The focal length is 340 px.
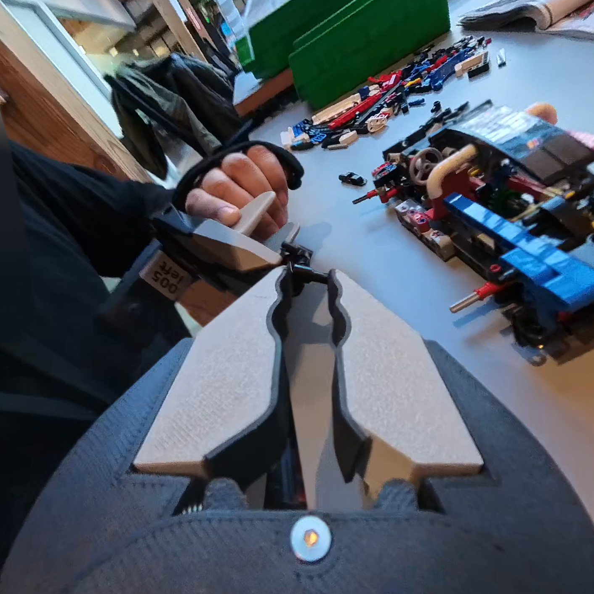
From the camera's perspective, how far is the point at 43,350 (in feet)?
0.786

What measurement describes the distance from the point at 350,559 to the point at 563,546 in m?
0.034

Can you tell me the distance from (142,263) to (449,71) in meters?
0.456

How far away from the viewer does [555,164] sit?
0.147m

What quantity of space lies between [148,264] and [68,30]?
6.856 m

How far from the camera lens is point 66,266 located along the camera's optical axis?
0.981ft

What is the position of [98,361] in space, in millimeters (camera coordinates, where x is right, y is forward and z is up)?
(-154, 267, -51)

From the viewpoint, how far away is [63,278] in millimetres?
289

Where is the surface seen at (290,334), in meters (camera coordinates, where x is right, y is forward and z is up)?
(-0.005, 0.259, -0.030)

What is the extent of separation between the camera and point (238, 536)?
49 mm

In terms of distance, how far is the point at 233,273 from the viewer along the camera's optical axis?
225mm

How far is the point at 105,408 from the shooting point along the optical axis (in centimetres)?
24.5

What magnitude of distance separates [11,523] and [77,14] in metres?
6.970

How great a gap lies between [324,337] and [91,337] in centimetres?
18.6

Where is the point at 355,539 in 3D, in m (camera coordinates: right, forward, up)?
(0.008, 0.048, -0.036)

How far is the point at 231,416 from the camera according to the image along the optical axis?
0.238 feet

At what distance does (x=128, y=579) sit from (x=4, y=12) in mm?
1286

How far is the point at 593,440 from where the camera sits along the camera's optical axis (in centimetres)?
12.4
